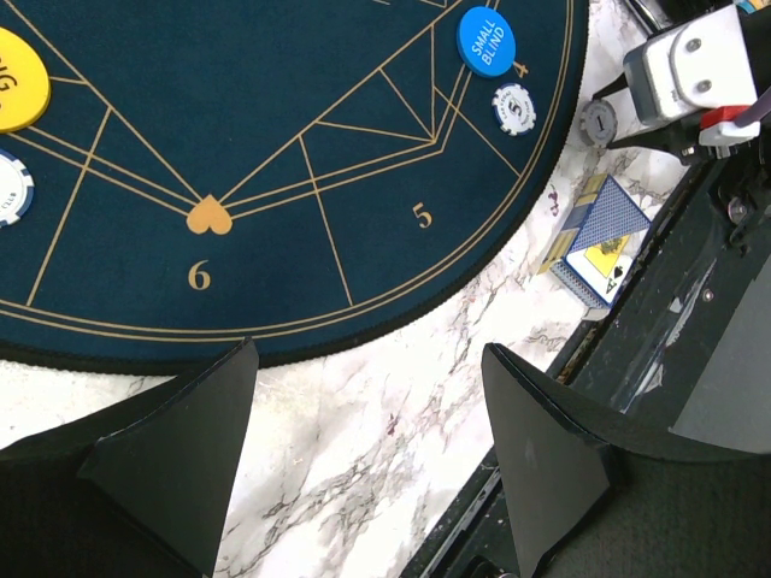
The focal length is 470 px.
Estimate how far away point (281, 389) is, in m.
0.284
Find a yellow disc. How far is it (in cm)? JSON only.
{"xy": [25, 84], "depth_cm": 22.5}
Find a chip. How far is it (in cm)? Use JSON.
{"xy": [17, 186], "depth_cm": 22.4}
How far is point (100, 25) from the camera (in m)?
0.243
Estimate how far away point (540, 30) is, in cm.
37.2
